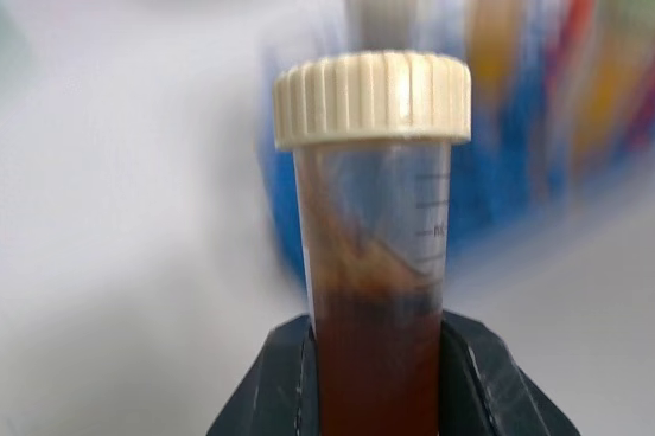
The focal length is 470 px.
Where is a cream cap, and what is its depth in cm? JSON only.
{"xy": [371, 95], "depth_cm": 6.7}
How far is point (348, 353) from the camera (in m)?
0.079
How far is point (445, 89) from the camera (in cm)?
7.0
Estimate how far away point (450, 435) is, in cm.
7.8
